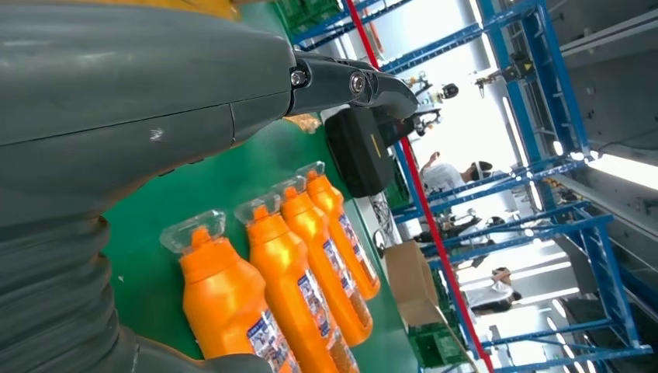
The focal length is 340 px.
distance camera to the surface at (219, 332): 10.9 inches
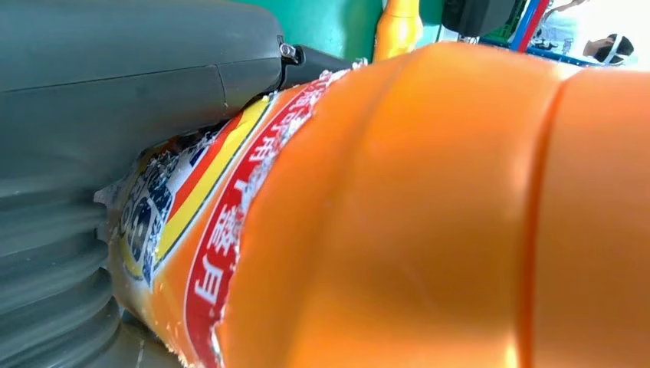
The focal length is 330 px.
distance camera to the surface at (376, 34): 20.6 inches
